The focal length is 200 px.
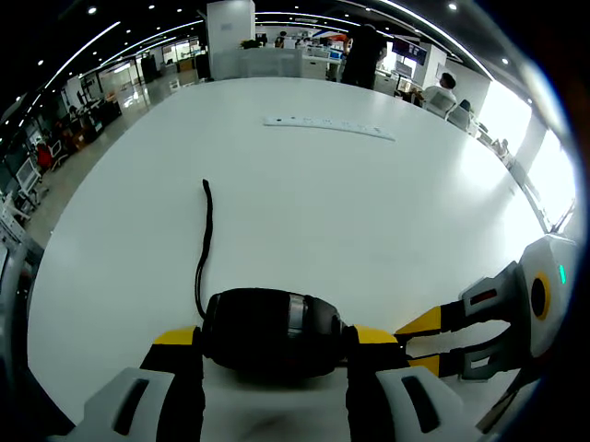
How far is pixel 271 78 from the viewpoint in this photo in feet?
2.074

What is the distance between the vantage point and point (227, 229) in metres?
0.209

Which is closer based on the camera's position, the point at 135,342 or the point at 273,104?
the point at 135,342

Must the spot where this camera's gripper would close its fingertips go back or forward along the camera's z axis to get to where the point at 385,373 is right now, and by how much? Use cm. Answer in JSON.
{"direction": "back", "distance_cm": 5.8}

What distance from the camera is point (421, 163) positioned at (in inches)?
12.10

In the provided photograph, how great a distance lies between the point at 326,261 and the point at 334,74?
3230 mm

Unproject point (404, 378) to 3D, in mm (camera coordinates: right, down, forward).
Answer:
(48, 58, 50)

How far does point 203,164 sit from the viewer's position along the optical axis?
27.6 centimetres

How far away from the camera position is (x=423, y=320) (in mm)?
124

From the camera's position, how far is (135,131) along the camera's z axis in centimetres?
39.4

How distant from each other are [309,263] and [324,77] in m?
2.989

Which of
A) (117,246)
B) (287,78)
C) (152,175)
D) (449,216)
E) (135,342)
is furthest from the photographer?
(287,78)

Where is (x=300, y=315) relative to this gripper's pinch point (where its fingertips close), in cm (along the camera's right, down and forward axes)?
(0.4, -1.9, -2.8)

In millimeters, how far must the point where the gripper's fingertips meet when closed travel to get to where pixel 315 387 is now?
74

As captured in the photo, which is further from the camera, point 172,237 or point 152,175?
point 152,175

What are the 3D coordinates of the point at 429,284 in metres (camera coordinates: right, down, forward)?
(0.166, 0.058, 0.174)

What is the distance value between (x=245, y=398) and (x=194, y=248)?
0.158 meters

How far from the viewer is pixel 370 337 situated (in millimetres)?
87

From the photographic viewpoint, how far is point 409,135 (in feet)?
1.246

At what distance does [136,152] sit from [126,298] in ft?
1.113

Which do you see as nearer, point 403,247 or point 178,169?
point 403,247

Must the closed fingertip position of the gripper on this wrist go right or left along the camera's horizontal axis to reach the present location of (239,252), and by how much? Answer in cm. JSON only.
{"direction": "left", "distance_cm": 4.9}

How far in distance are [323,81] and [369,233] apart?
777mm

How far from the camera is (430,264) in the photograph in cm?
18.7

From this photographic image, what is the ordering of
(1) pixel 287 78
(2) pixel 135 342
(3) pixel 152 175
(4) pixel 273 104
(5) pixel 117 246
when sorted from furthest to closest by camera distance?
(1) pixel 287 78 > (4) pixel 273 104 > (3) pixel 152 175 > (5) pixel 117 246 > (2) pixel 135 342

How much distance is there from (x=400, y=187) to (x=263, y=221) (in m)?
0.216

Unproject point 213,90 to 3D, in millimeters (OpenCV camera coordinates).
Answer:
(-263, -530, 546)
